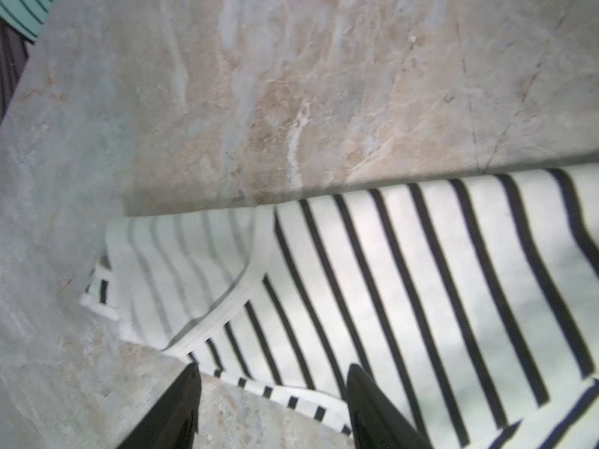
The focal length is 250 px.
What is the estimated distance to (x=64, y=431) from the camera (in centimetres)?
24.0

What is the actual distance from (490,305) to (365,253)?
6.4 centimetres

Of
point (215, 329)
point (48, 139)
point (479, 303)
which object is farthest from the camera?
point (48, 139)

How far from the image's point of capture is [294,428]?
0.586 ft

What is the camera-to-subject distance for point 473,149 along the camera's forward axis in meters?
0.136

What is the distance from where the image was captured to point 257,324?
15.9 centimetres

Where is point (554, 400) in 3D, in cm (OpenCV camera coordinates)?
(12.4, 8.1, 13.6)

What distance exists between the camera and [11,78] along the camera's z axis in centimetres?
20.2

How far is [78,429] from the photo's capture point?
0.235 metres

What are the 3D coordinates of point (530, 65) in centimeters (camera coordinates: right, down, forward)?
(10.3, -6.7, 12.8)

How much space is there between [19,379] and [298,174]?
38.1 centimetres

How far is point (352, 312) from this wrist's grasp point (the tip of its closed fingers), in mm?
68

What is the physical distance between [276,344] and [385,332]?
0.066 metres

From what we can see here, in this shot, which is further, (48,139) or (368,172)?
(48,139)

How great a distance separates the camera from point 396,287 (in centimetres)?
14.2

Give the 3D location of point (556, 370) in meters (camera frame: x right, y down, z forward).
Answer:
(0.123, 0.066, 0.134)

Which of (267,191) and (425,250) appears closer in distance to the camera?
(425,250)

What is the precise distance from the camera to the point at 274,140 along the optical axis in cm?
15.5

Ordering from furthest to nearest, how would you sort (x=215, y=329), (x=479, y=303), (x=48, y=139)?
(x=48, y=139) > (x=215, y=329) > (x=479, y=303)

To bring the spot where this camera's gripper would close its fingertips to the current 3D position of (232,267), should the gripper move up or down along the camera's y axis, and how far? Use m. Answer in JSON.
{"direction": "up", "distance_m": 0.027}

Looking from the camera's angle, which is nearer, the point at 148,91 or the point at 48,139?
the point at 148,91

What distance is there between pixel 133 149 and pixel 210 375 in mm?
165

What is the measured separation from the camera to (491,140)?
13.4 centimetres

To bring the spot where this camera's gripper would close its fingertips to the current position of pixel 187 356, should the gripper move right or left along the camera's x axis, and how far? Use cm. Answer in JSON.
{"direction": "left", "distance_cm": 7.0}

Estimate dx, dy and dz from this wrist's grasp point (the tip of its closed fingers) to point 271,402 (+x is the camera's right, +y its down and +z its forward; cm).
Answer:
(-1.0, 6.9, 8.8)

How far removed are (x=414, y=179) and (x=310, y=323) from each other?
3.76 inches

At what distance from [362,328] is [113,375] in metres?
0.230
